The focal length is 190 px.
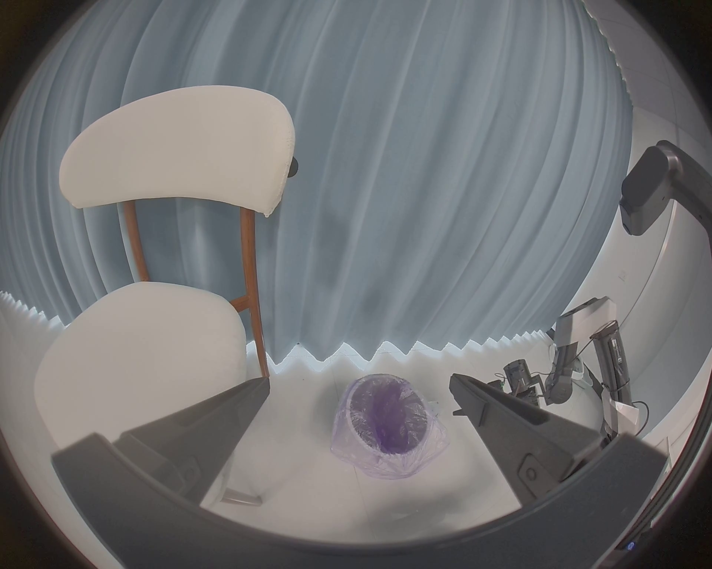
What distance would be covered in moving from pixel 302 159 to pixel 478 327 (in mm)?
1107

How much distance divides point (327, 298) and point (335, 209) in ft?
1.03

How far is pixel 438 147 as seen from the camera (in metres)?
0.42

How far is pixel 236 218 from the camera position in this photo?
0.40 m

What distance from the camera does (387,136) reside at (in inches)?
15.14

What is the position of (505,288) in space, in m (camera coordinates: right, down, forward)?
(0.721, 0.019, 0.784)

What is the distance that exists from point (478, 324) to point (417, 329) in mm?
389

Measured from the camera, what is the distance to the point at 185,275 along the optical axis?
0.45 metres

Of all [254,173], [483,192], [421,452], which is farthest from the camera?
[483,192]

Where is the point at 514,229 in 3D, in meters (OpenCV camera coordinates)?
(0.618, -0.215, 0.601)

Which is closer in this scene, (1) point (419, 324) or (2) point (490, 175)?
(2) point (490, 175)

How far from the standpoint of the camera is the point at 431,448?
0.39 metres

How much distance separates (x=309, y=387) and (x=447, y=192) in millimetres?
797

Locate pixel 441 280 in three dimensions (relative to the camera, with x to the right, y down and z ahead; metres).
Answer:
(0.332, -0.018, 0.714)

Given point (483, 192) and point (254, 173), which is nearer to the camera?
point (254, 173)

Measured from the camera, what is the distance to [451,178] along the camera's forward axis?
0.46 metres

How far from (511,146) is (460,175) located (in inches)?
9.53

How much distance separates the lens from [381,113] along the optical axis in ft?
1.14

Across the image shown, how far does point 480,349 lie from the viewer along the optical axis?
1090mm

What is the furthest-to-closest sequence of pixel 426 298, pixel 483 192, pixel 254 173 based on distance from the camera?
pixel 426 298 > pixel 483 192 > pixel 254 173

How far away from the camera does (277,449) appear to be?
1.454 ft

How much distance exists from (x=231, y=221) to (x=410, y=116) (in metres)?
0.50

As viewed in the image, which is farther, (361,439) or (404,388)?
(404,388)
